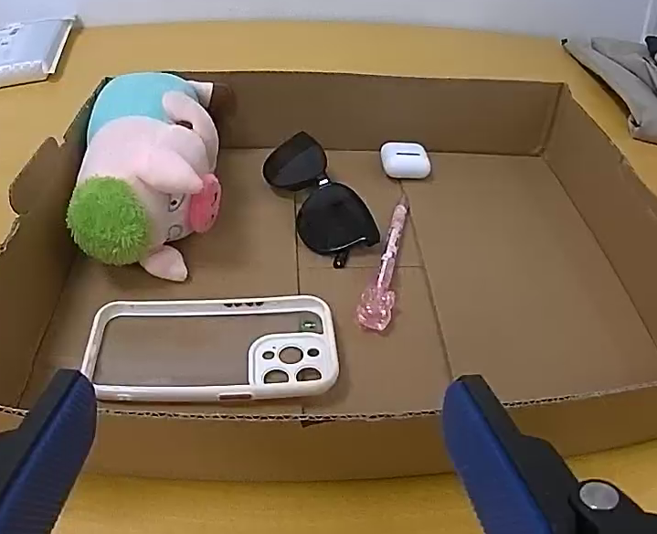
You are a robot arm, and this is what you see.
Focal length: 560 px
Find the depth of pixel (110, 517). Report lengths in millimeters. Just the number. 257
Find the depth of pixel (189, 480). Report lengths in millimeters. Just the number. 279
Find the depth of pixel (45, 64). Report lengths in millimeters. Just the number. 661
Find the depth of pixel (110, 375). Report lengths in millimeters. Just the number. 318
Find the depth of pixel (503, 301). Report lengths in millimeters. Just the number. 393
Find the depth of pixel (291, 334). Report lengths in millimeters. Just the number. 349
